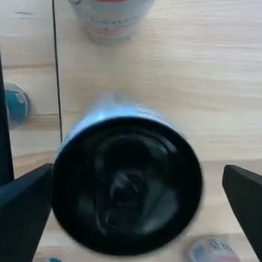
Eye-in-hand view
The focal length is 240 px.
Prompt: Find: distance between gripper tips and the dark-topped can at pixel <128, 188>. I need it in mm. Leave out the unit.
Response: 17

